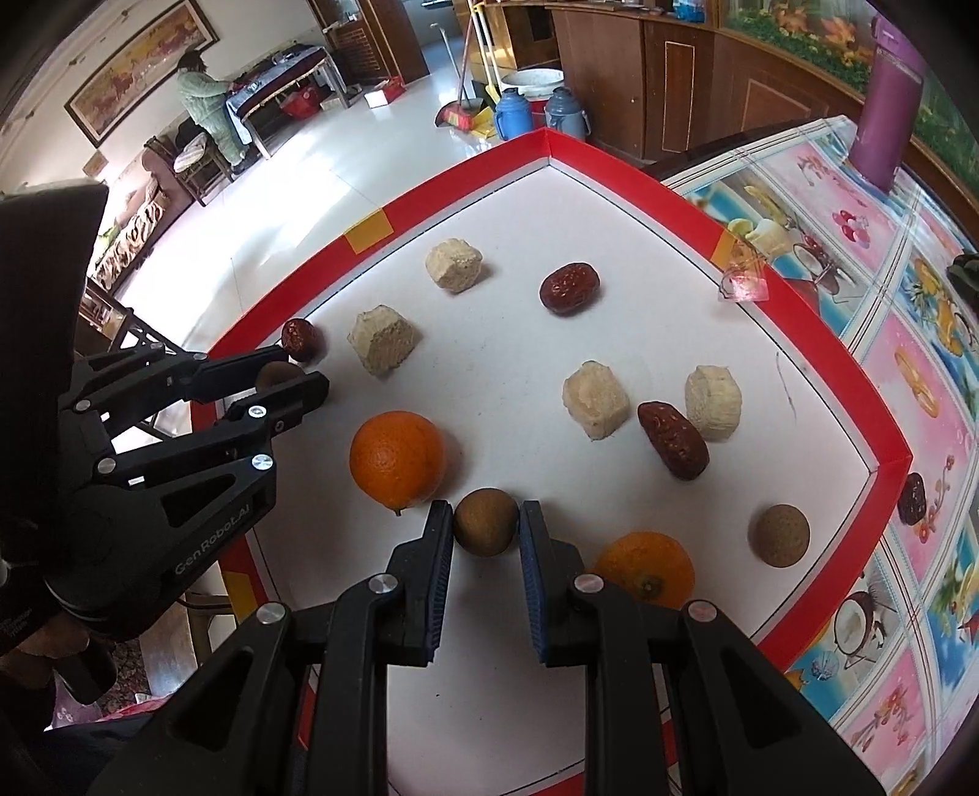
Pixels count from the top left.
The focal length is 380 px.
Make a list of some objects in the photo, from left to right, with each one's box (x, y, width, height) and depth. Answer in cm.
1. red and white tray: [211, 130, 699, 666], 16.9 cm
2. beige dried chunk: [348, 305, 70, 71], 14.7 cm
3. orange fruit: [349, 411, 96, 105], 11.5 cm
4. beige dried chunk: [425, 238, 58, 55], 15.3 cm
5. blue thermos jug: [494, 88, 39, 53], 115.4 cm
6. dried red date: [540, 263, 60, 52], 14.5 cm
7. blue thermos jug: [545, 86, 46, 55], 105.8 cm
8. beige dried chunk: [562, 361, 68, 79], 12.5 cm
9. orange fruit: [593, 531, 102, 78], 9.3 cm
10. dried red date: [637, 402, 73, 79], 11.5 cm
11. beige dried chunk: [685, 366, 57, 76], 11.1 cm

